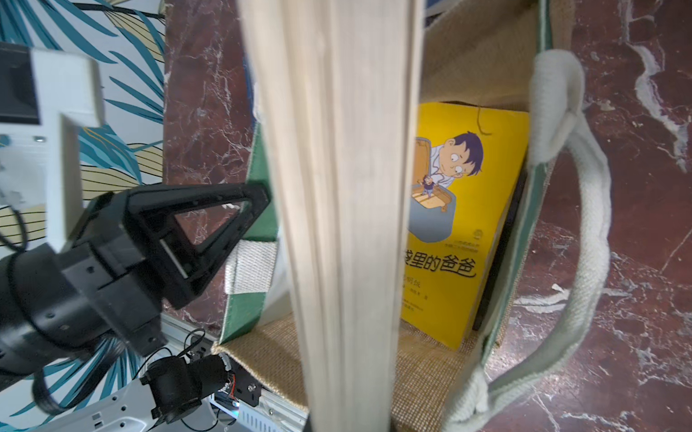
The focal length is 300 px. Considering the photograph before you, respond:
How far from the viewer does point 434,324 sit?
0.978ft

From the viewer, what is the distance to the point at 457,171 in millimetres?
297

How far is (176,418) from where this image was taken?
47.1 cm

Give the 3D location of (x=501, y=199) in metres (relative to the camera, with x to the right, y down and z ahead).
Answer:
(0.139, -0.013, 0.273)

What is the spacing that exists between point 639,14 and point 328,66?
0.391 m

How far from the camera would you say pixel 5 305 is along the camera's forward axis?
146 millimetres

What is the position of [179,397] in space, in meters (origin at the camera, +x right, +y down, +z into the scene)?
(-0.253, 0.258, 0.457)

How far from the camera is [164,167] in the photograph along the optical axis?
0.692m

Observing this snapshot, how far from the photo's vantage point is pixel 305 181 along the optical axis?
43 millimetres

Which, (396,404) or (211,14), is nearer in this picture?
(396,404)

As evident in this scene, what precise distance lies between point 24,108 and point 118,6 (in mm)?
730

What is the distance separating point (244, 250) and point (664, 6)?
1.341 feet

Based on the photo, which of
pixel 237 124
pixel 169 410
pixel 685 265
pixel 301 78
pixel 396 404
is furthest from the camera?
pixel 237 124

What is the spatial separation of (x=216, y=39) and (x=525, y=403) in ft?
2.371

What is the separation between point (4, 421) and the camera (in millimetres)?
579

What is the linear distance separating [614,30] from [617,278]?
21.7cm

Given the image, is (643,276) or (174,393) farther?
(174,393)

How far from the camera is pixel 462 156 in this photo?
0.967 ft

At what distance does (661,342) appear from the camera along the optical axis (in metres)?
0.269

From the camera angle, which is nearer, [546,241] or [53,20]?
[546,241]

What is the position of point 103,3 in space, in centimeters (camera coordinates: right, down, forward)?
(-50.5, -41.2, 64.6)

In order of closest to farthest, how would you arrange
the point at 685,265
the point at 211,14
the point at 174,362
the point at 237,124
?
the point at 685,265 < the point at 174,362 < the point at 237,124 < the point at 211,14

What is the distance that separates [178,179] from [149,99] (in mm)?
218
